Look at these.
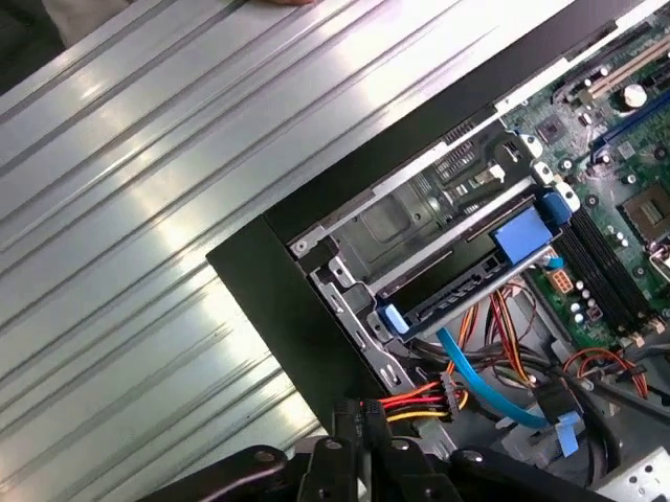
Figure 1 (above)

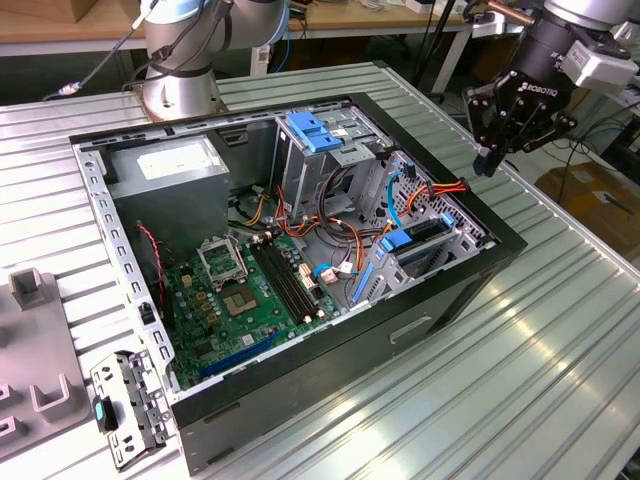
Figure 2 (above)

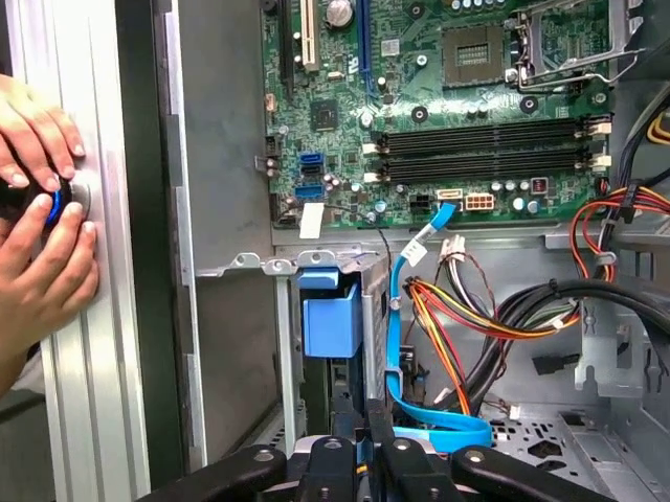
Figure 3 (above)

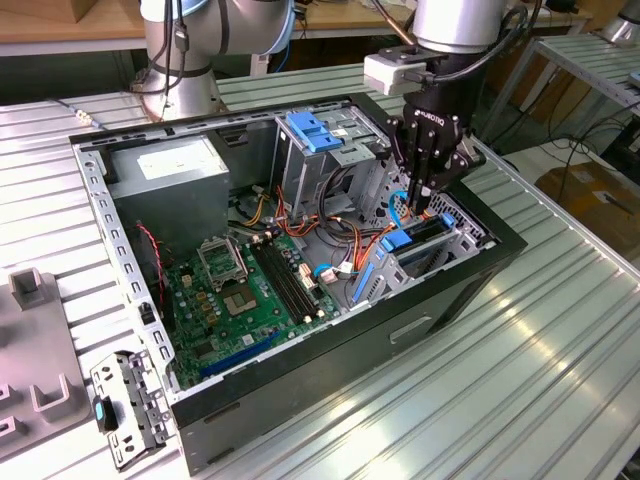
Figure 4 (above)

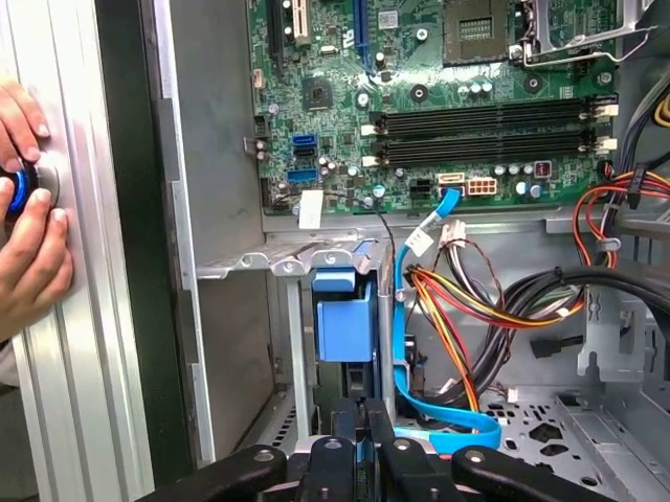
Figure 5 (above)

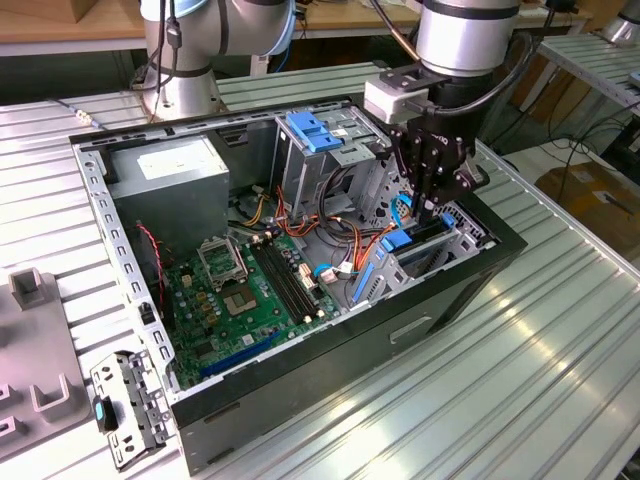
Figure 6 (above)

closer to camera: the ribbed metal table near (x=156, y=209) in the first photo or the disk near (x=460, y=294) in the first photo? The disk.
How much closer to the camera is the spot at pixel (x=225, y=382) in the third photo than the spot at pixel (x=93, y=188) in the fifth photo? 10.3 centimetres.
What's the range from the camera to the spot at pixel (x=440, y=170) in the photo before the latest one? 29.5 centimetres.
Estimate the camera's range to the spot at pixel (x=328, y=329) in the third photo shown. 18.6 centimetres.
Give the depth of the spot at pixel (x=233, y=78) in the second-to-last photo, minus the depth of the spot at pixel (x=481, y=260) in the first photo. 5.4 centimetres.
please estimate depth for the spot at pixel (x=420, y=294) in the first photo 22.7 centimetres.
